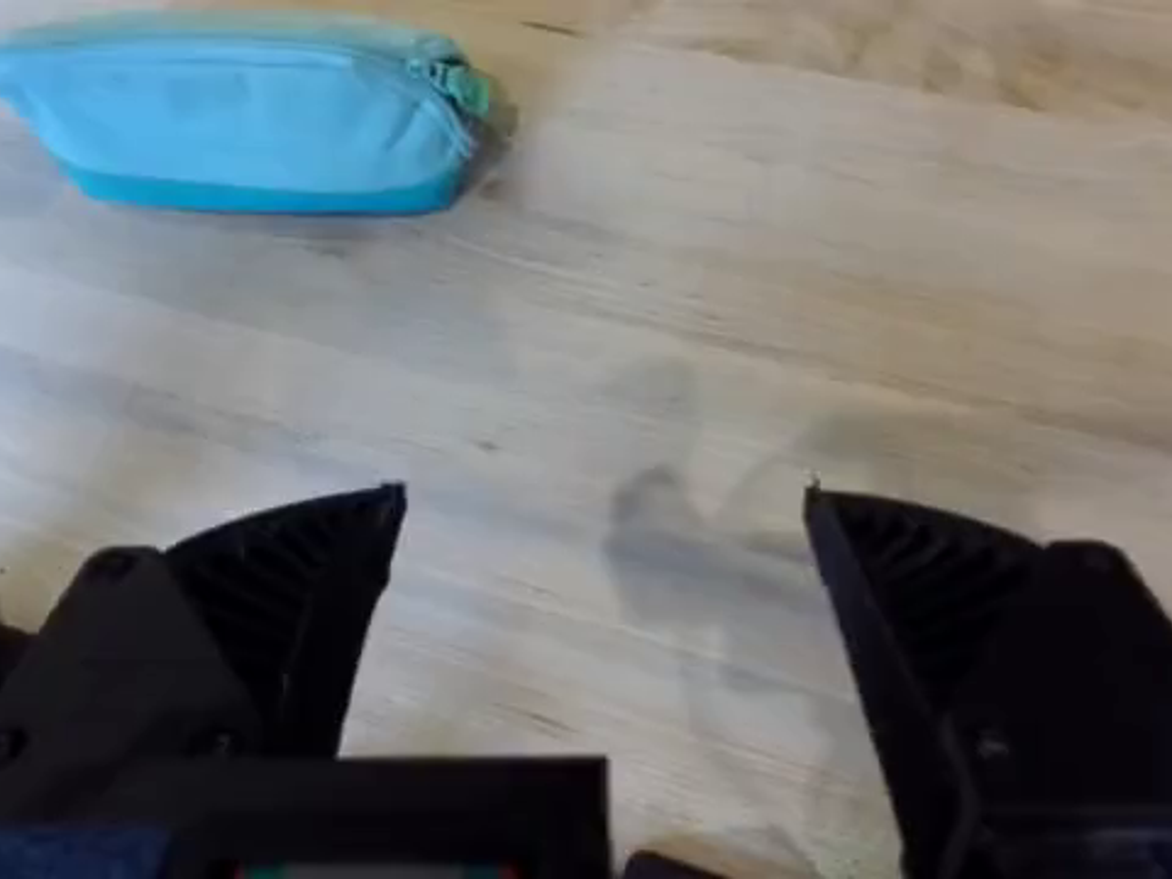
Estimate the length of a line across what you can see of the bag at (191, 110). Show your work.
Actual span ≈ 22.0 cm
Opposite edges: (14, 107), (483, 116)
Apparent span = √((483 - 14)² + (116 - 107)²) = 469 px
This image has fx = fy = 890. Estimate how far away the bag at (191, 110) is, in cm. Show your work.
Distance from the camera = focal length · actual span / apparent span = 890 · 22.0 / 469 = 41.7 cm
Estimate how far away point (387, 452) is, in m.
0.46
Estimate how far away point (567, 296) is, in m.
0.44
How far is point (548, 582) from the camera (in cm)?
44.3
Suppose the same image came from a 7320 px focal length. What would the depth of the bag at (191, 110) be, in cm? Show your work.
Distance from the camera = focal length · actual span / apparent span = 7320 · 22.0 / 469 = 343.4 cm
